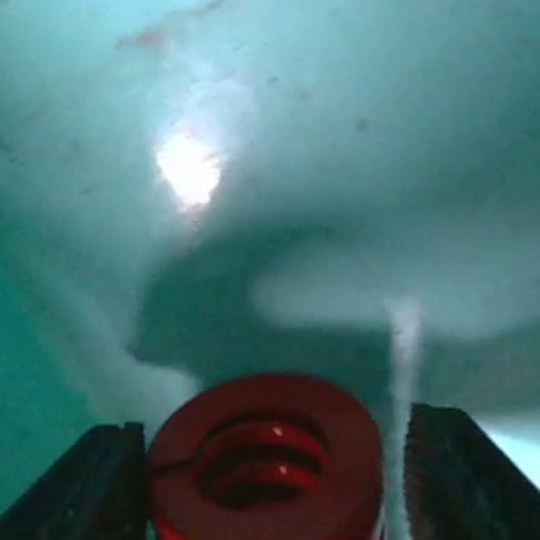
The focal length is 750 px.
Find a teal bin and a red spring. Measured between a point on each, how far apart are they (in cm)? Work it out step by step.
Teal bin: at (111, 70), depth ~ 9.1 cm
Red spring: at (266, 467), depth ~ 9.6 cm
Offset in the image plane ~ 5.3 cm
Depth offset = 9.6 - 9.1 = 0.5 cm
Total distance = sqrt(offset in the image plane**2 + depth offset**2) = sqrt(5.3**2 + 0.5**2) = 5.3 cm
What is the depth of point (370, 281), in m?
0.097
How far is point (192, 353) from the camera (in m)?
0.107
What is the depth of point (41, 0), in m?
0.088
